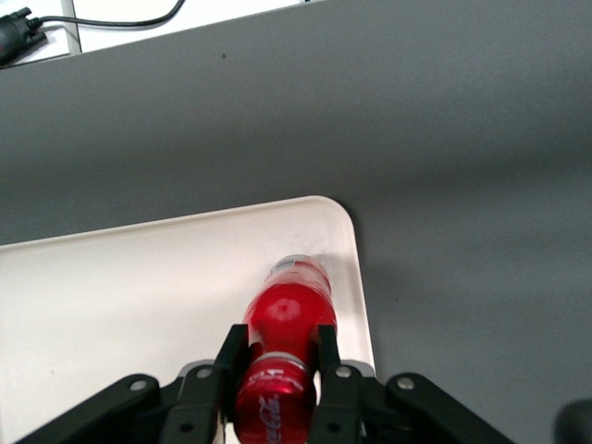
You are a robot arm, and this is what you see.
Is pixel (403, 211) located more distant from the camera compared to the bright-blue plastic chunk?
This photo doesn't show any bright-blue plastic chunk.

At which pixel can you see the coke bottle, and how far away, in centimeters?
(289, 319), 14.8 centimetres

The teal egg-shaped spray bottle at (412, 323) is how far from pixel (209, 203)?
I don't see any teal egg-shaped spray bottle in this image.

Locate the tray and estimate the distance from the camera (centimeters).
(121, 288), 33.5 centimetres

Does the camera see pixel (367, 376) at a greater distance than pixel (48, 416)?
no

